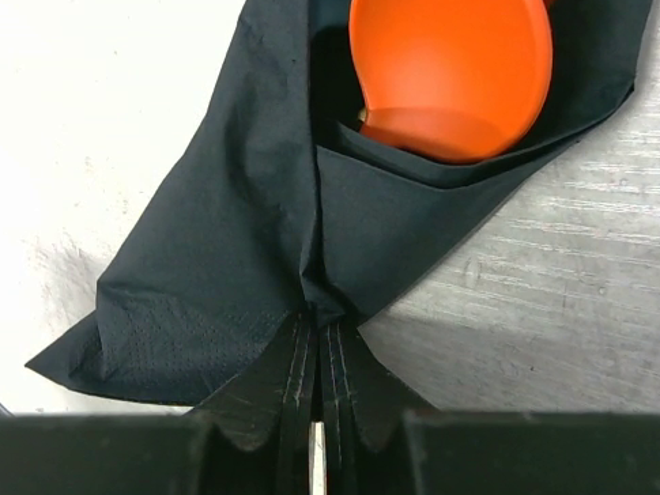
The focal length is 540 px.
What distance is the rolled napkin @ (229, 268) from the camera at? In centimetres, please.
14.4 centimetres from the camera.
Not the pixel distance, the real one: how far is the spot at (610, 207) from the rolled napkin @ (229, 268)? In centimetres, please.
Around 9.1 centimetres.
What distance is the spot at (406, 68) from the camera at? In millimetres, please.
I'd estimate 95 millimetres.
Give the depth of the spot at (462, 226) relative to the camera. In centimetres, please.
I'd say 10.7 centimetres.
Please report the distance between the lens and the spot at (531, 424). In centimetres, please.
It's about 3.2 centimetres away.
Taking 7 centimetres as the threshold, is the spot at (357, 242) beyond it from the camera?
Yes
